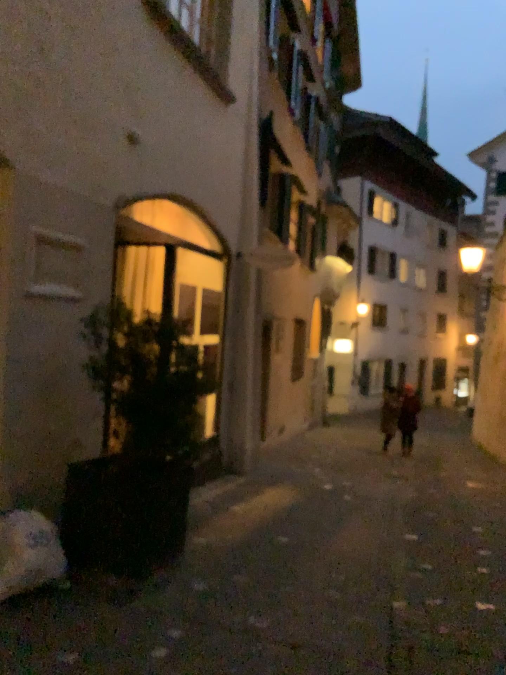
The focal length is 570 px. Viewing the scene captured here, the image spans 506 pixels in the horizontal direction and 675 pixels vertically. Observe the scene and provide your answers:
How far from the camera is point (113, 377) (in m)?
3.59

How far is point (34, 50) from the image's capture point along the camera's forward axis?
3.14 m

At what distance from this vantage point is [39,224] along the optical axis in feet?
10.8

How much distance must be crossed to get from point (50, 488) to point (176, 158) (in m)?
2.81

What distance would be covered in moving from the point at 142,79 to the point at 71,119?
1.05m

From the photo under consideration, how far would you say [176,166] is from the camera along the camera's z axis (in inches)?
191

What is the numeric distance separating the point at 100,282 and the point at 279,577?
2290 mm

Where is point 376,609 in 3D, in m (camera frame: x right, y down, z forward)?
(0.72, 1.61, 3.29)

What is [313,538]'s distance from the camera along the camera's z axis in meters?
4.48

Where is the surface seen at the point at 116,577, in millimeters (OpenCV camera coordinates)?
(-782, 1422, 3281)

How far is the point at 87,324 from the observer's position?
148 inches

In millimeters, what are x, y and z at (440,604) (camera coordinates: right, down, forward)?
(1126, 1638, 3416)

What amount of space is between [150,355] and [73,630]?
154 centimetres

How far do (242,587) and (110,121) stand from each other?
10.4ft

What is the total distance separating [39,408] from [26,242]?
39.2 inches

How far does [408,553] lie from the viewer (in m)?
4.34

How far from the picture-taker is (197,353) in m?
3.89

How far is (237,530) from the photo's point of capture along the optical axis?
443cm
